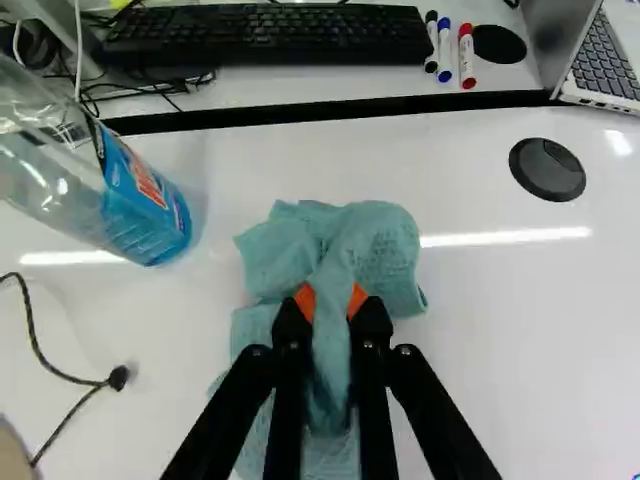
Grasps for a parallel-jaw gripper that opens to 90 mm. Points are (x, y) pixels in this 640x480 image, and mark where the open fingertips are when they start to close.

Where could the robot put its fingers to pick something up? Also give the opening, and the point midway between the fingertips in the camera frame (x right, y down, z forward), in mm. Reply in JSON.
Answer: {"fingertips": [[109, 411], [135, 342]], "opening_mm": 57, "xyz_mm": [-183, 111, 208]}

